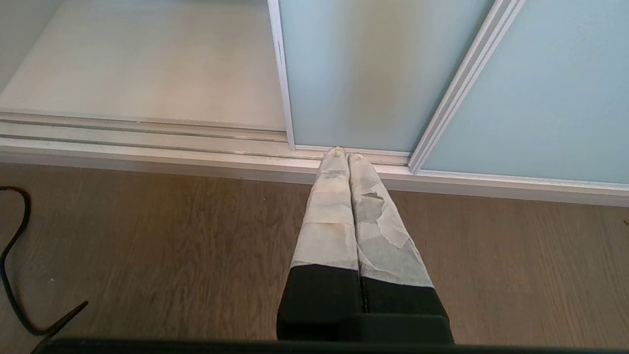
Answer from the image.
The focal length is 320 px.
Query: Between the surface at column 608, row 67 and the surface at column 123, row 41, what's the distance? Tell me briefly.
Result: About 1048 millimeters, straight-line.
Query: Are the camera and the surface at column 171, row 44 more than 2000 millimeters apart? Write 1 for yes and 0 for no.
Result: 0
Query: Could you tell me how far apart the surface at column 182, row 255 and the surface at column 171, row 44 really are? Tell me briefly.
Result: Around 572 millimeters.
